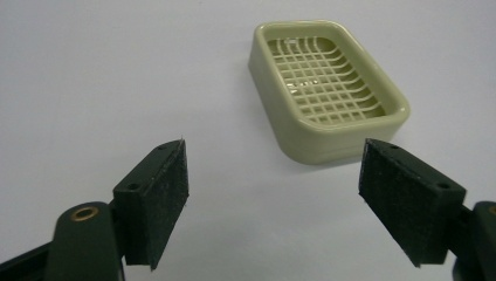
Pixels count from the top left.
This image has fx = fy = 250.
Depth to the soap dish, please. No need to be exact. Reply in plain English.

The soap dish sits about 19 cm away.

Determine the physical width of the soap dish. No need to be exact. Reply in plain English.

Around 9 cm across.

